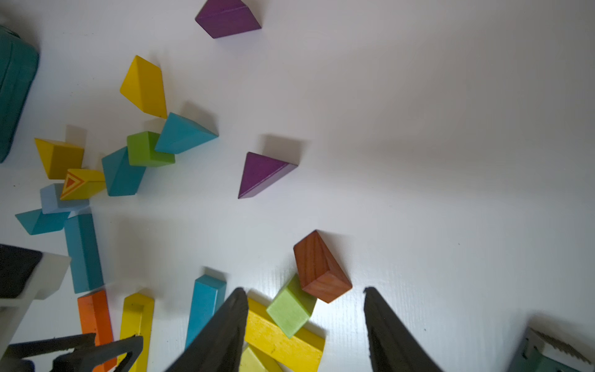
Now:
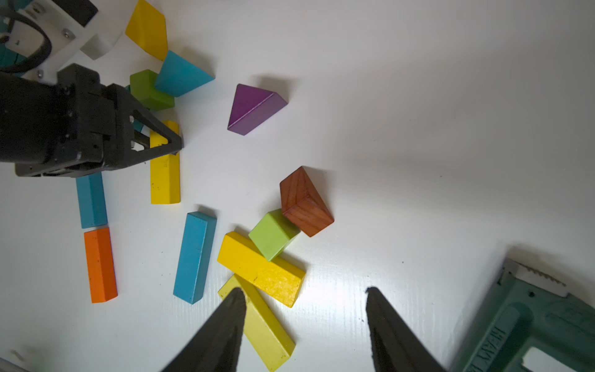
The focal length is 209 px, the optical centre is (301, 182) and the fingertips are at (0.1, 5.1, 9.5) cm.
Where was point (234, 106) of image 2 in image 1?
[244, 176]
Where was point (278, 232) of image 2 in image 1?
[298, 308]
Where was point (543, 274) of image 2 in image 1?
[568, 350]
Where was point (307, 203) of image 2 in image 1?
[327, 278]
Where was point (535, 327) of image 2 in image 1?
out of view
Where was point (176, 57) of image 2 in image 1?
[178, 119]
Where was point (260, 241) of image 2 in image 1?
[280, 317]
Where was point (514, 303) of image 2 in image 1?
out of view
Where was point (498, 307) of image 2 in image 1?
out of view
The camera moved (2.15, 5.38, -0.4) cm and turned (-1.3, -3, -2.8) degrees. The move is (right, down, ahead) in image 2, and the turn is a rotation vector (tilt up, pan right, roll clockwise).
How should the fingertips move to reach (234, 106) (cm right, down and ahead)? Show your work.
In image 1: (244, 176)
Lens distortion: small, but non-square pixels can throw off triangulation
Depth by eye ≈ 19.3 cm
Right of the camera ≈ -6.2 cm
Down from the camera ≈ -6.6 cm
From the fingertips = (right, down, depth) - fingertips = (-6.2, -6.6, 19.3) - (0.1, 5.1, 9.5) = (-6.3, -11.7, 9.8) cm
Is that point where the fingertips would close? no
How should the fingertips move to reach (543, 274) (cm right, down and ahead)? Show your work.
In image 1: (568, 350)
Lens distortion: small
Corrected for the turn = (568, 350) rotated by (1.3, 3, 2.8) degrees = (584, 367)
Shift in y = 367 - 274 = 93 px
Pixels from centre = 367 - 182 = 185 px
Depth = (focal length * move down - pixels from centre * move ahead) / shift = (209 * 5.38 - 185 * (-0.4)) / 93 = (1124.42 - (-74)) / 93 = 1198.42 / 93 = 12.9 cm
Right of the camera ≈ 15.0 cm
Down from the camera ≈ 5.3 cm
From the fingertips = (right, down, depth) - fingertips = (15.0, 5.3, 12.9) - (0.1, 5.1, 9.5) = (14.9, 0.2, 3.4) cm
Is that point where the fingertips would close? no
